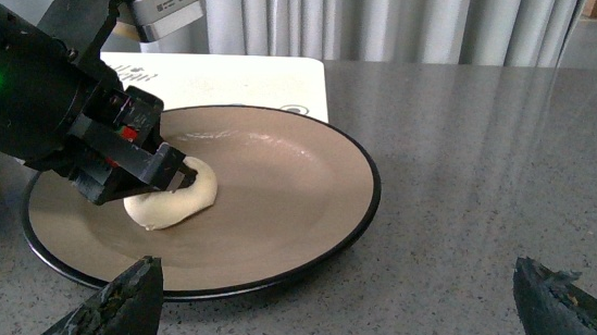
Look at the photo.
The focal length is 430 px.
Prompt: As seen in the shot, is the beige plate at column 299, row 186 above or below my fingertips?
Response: above

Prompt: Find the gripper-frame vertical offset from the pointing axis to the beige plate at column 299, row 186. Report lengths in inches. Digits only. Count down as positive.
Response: 3.9

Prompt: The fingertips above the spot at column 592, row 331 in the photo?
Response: yes

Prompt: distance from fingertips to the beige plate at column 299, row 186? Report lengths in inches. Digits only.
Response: 8.7

